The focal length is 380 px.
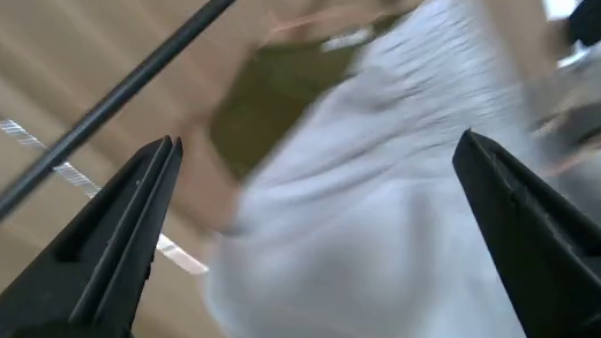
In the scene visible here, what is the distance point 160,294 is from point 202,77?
427 mm

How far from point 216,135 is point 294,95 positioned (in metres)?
0.174

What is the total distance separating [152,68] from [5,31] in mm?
244

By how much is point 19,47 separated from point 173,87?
230mm

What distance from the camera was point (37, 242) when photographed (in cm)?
58.9

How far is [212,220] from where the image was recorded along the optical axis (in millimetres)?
732

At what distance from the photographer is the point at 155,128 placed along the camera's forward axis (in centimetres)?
65.6

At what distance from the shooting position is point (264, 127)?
0.704 metres

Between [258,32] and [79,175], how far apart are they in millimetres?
416

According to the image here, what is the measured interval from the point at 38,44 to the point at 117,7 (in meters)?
0.129

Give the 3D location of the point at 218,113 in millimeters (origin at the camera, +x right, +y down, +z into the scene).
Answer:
(-159, -106, 716)

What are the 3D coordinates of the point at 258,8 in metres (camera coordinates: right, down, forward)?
(-0.081, -0.309, 0.716)

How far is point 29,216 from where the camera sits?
1.896 ft

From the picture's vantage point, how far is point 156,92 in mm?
650

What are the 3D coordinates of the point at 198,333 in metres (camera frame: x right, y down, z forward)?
(-0.216, 0.349, 0.789)

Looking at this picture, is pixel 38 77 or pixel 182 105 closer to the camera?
pixel 38 77

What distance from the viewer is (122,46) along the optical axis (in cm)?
60.6

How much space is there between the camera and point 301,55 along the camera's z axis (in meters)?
0.609

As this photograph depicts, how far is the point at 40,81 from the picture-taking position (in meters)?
0.528
